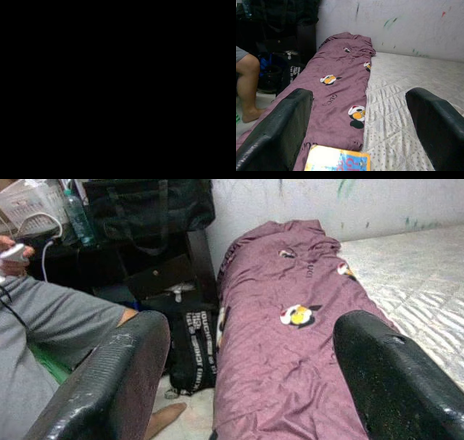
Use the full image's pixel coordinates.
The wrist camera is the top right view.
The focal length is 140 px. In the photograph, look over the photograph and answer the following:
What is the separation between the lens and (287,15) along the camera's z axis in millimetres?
1003

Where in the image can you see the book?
(337,160)

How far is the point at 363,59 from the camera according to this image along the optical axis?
3.688 ft

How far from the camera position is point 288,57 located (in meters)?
1.223

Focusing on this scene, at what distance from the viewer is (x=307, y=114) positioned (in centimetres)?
9.4

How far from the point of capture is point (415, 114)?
0.092m

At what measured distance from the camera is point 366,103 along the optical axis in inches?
28.32

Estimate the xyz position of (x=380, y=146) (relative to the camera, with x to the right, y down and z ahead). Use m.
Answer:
(0.107, 0.218, 0.517)

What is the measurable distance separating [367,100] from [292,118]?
0.679 m

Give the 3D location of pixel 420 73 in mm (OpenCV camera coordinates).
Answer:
(510, -75, 1059)

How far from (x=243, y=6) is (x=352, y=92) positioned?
1.161 meters

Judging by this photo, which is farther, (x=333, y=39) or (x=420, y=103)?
(x=333, y=39)

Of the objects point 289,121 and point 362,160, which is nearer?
point 289,121

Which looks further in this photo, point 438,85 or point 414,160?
point 438,85

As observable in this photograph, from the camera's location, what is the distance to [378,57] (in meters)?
1.289

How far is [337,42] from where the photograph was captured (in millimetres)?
1272

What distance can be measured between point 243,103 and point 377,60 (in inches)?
40.20

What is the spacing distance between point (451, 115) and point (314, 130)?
0.489 meters
